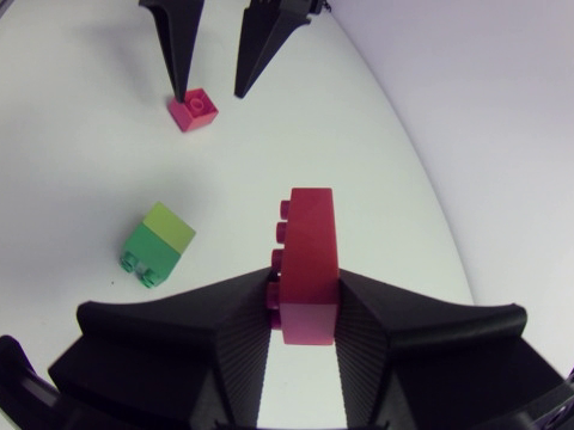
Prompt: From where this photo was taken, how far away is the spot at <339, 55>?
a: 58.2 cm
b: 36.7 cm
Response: a: 58.2 cm

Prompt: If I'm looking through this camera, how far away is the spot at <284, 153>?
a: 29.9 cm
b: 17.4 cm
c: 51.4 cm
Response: a: 29.9 cm

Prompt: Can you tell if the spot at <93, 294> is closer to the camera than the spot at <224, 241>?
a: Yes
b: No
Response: a: Yes

